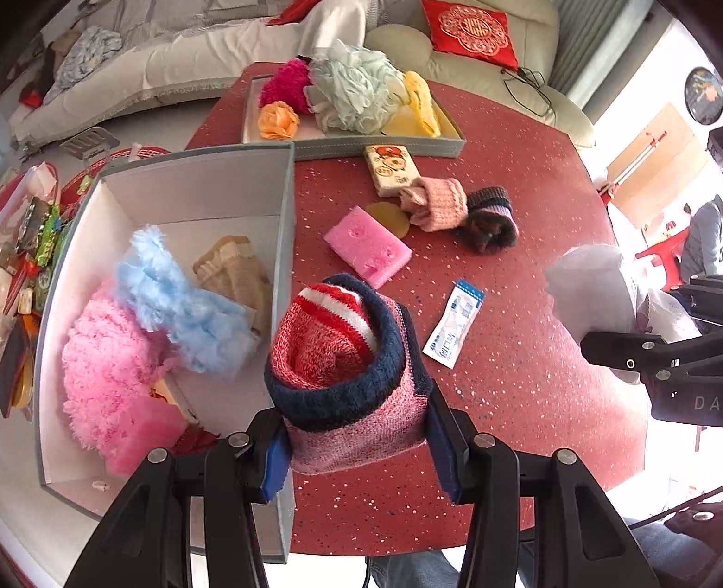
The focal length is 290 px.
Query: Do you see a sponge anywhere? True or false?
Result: True
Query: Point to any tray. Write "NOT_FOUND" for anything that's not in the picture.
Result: (x=382, y=148)
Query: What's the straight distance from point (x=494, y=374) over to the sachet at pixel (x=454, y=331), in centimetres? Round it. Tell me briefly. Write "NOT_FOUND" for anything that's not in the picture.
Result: Going straight from point (x=494, y=374) to the sachet at pixel (x=454, y=331) covers 6 cm.
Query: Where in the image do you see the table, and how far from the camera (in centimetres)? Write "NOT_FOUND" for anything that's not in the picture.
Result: (x=535, y=227), 35 cm
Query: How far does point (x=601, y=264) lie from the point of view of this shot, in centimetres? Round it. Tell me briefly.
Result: Looking through the camera, point (x=601, y=264) is about 10 cm away.
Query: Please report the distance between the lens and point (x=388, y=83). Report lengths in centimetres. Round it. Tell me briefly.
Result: The distance from the camera to point (x=388, y=83) is 28 cm.
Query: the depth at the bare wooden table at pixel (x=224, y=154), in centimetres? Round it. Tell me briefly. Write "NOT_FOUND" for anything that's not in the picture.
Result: NOT_FOUND
